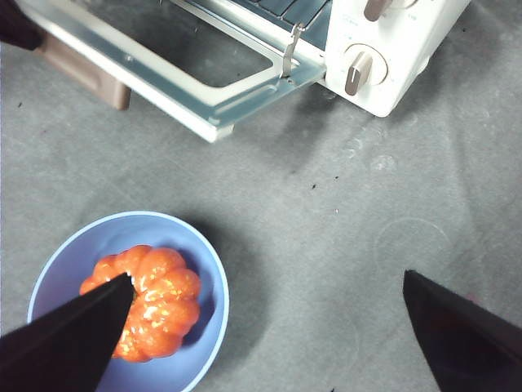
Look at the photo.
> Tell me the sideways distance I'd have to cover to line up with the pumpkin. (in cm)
Left: 6.9 cm
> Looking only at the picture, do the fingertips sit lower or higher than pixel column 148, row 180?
Lower
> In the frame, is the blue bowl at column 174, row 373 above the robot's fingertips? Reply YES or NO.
NO
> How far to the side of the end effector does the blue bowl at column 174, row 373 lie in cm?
Left: 6.7 cm
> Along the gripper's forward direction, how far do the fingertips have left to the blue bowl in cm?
9.5 cm
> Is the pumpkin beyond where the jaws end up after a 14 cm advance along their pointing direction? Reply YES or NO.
NO
